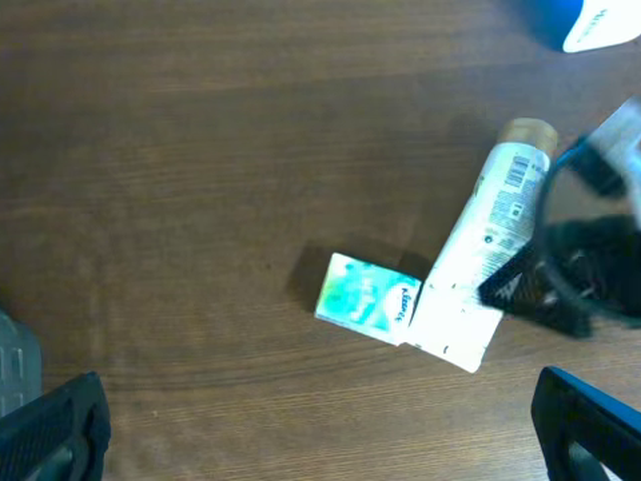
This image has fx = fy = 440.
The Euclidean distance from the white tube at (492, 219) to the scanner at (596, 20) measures 22.4 centimeters.
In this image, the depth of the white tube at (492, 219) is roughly 34.7 centimeters.
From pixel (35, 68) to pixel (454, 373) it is 47.6 centimeters.
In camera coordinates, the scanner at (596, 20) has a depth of 39.4 centimeters.
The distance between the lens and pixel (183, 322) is 36.1 centimeters.
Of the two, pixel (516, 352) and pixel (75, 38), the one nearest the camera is pixel (516, 352).
